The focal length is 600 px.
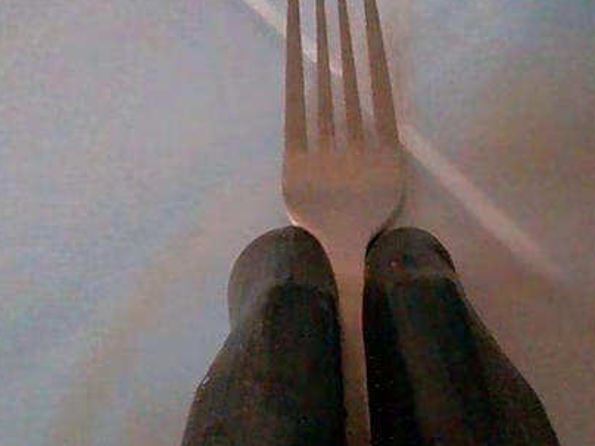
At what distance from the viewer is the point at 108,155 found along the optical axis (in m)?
0.14

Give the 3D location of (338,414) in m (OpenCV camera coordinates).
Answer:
(0.004, 0.020, 0.063)

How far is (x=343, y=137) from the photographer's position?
4.61 inches

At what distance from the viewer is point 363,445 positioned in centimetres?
7.7

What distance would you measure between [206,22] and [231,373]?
0.380 ft

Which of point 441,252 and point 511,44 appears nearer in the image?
point 441,252

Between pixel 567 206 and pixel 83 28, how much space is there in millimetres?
141

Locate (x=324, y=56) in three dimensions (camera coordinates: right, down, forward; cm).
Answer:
(0.6, -3.7, 13.3)

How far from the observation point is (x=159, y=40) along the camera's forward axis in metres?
0.16

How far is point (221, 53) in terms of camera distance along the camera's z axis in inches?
5.81

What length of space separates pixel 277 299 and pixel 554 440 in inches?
1.31

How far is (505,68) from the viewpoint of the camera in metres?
0.12

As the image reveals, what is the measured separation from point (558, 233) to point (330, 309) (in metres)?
0.05

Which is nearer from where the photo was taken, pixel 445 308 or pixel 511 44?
pixel 445 308

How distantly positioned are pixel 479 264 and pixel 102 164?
0.285 feet

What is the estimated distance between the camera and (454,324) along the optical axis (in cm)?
6.7

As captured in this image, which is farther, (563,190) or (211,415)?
(563,190)

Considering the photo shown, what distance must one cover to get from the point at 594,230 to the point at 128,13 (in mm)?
136

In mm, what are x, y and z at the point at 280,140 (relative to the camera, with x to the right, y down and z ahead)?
(-3, -17, 125)

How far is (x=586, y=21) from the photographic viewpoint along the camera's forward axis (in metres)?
0.13

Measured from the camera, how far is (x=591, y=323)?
93 mm

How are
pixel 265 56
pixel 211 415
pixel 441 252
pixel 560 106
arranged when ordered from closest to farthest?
pixel 211 415 → pixel 441 252 → pixel 560 106 → pixel 265 56

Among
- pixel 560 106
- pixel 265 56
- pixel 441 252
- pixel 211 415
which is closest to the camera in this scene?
pixel 211 415
